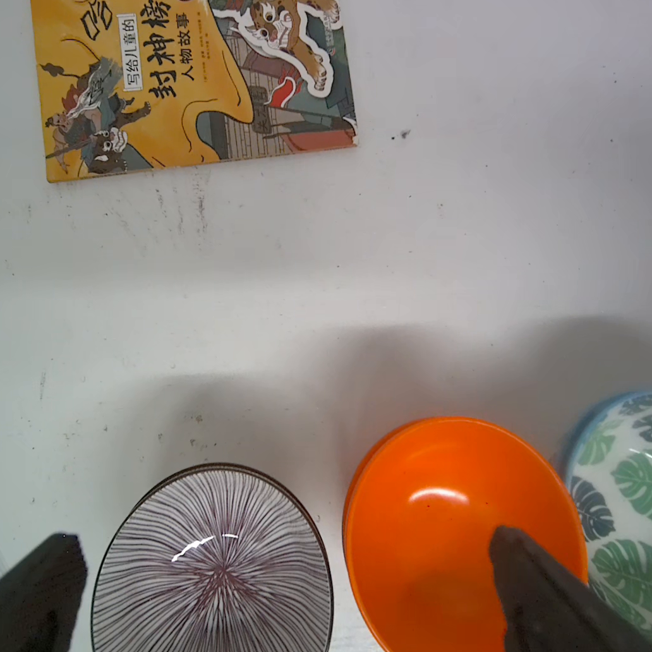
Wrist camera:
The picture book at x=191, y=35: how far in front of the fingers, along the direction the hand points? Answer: 31.3 cm
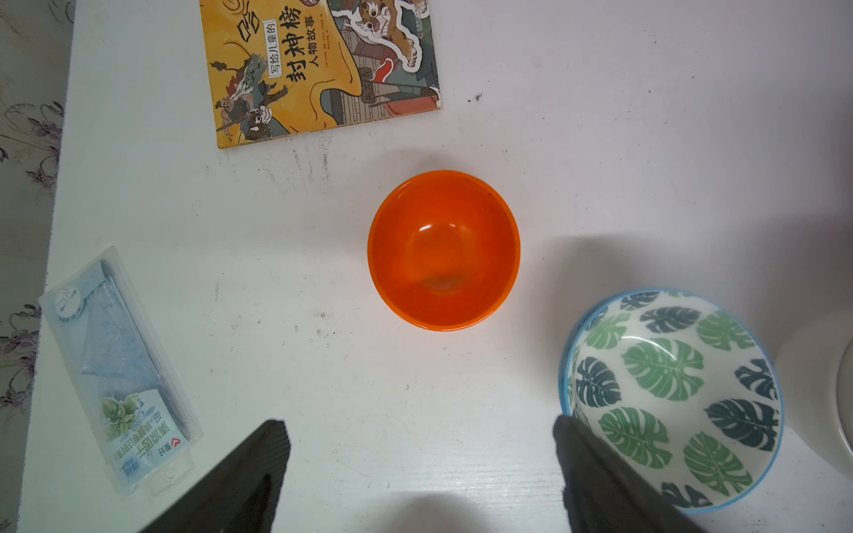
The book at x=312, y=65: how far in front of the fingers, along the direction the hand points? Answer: 29.1 cm
